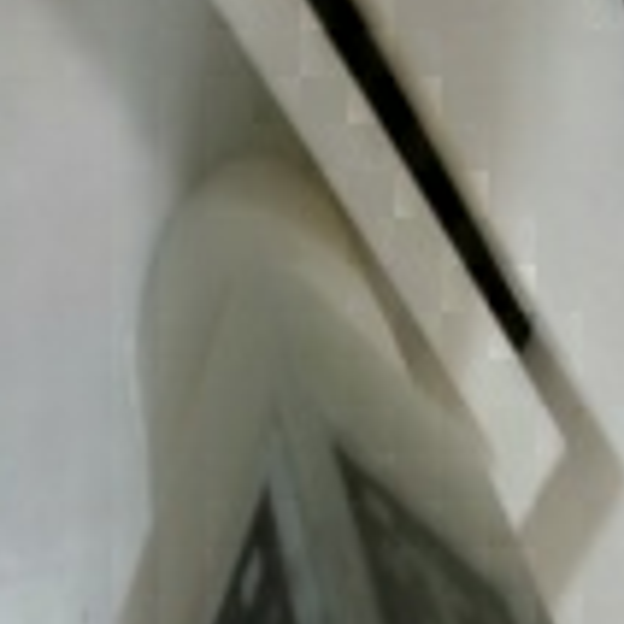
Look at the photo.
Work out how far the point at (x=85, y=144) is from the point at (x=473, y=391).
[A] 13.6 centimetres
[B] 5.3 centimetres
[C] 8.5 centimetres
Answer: [B] 5.3 centimetres
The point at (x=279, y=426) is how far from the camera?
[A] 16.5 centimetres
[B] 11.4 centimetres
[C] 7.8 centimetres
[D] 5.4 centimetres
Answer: [C] 7.8 centimetres
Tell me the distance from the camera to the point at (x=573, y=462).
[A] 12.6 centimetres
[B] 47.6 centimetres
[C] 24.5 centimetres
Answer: [A] 12.6 centimetres
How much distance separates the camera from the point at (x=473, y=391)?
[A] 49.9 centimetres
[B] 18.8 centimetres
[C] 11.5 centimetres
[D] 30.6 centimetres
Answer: [C] 11.5 centimetres
